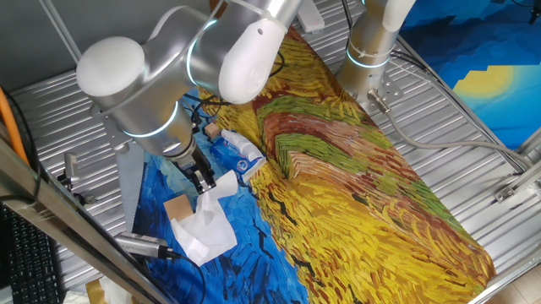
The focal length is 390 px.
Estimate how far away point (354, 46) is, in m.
1.078
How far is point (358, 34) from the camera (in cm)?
103.9
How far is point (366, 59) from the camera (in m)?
1.081
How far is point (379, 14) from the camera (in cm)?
94.9
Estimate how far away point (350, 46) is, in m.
1.105
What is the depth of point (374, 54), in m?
1.059
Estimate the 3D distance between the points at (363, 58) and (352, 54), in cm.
3.8
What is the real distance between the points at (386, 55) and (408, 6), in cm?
16.0
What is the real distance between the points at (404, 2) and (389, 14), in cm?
4.2
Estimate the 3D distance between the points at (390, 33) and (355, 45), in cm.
10.6
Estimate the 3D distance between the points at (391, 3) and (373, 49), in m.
0.160
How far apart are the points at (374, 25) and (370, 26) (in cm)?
1.3
